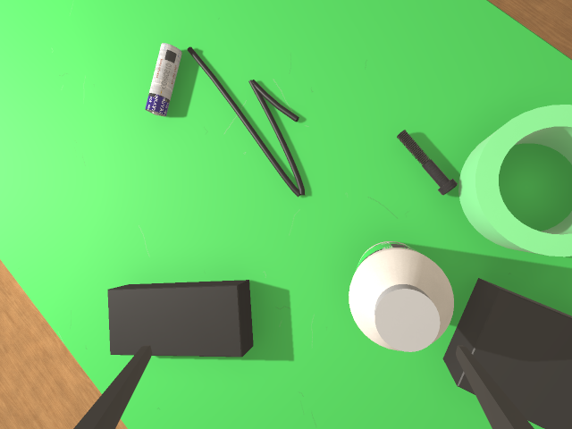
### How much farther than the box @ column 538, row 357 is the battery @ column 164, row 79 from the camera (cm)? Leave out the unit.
12.5

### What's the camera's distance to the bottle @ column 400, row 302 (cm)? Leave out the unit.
15.3

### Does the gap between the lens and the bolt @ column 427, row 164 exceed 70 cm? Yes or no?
no

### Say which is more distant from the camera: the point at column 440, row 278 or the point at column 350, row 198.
point at column 350, row 198

